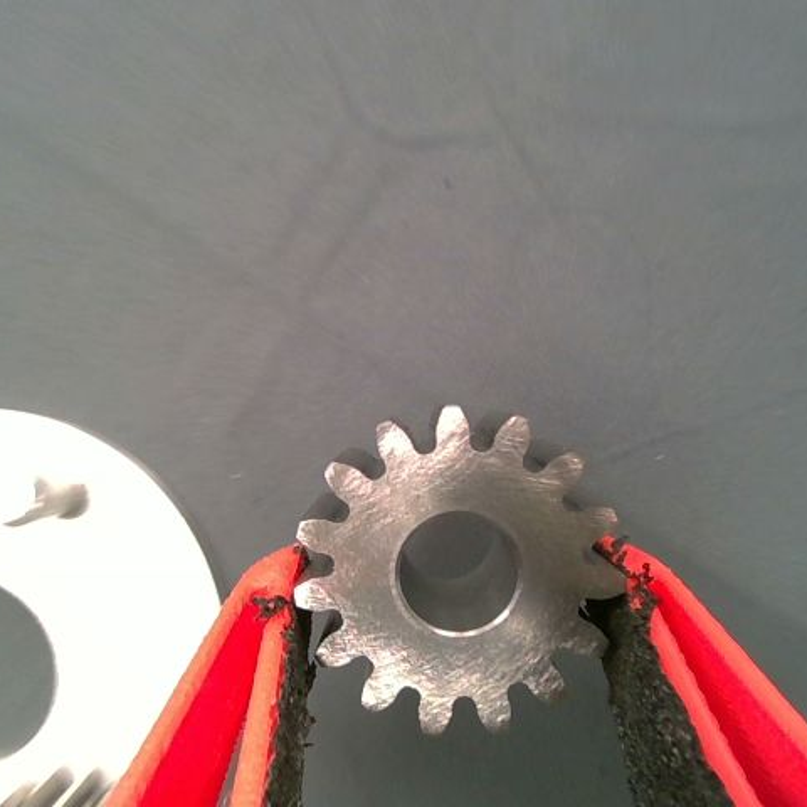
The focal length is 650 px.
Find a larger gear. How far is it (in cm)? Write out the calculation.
Position in the image: (449, 664)
Edge pixels: (376, 441), (529, 689)
Span in pixels = √((529 - 376)² + (689 - 441)²) = 291 px
True span ≈ 3.7 cm
Depth = focal length × true span / span in pixels = 650 × 3.7 / 291 = 8.3 cm
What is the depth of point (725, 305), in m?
0.18
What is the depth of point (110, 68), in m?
0.19
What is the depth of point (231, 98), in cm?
18.7
